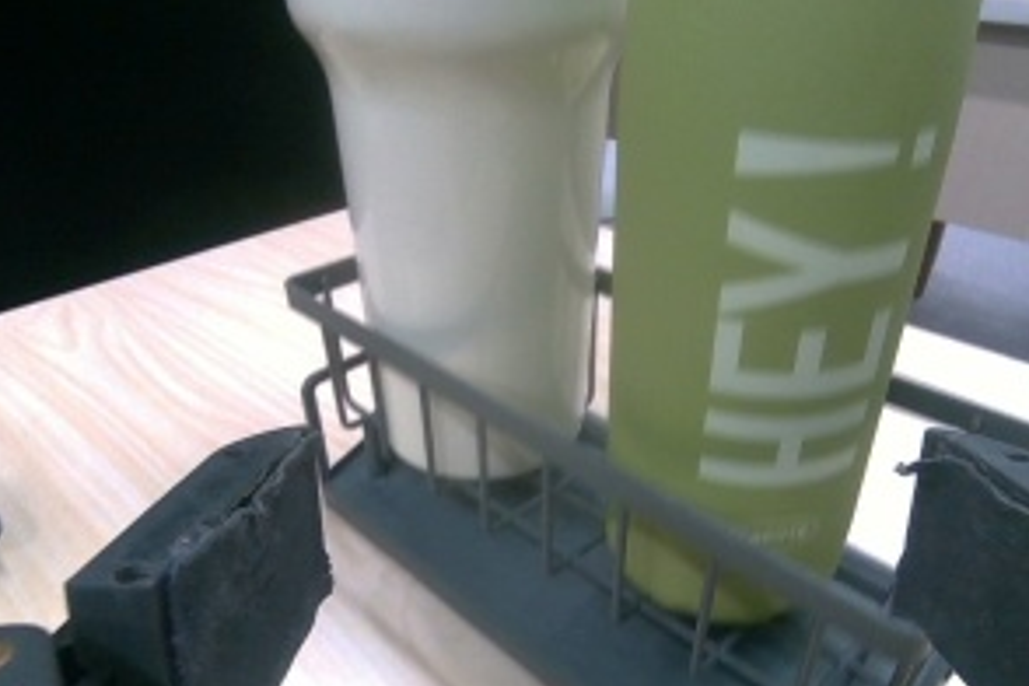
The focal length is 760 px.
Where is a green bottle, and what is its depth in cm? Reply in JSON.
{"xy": [792, 89], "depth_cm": 13.4}
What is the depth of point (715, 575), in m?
0.18
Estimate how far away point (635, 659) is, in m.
0.24
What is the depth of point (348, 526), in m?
0.32
